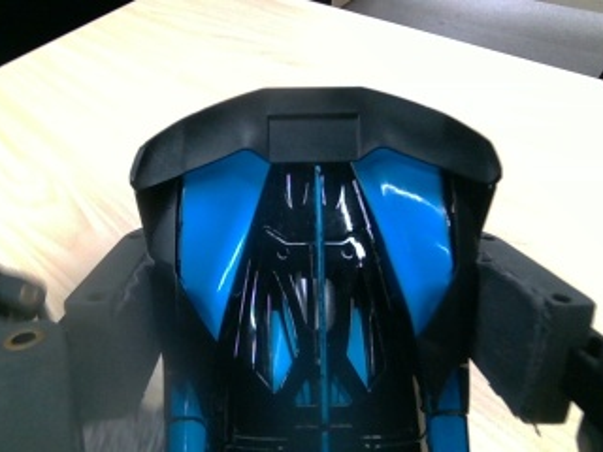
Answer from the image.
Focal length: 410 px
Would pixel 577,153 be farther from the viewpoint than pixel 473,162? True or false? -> True.
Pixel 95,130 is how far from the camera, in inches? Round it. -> Approx. 13 in.
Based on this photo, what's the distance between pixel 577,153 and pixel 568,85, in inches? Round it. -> Approx. 3 in.
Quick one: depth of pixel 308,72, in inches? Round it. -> Approx. 14 in.
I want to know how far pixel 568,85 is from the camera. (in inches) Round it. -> Approx. 13 in.
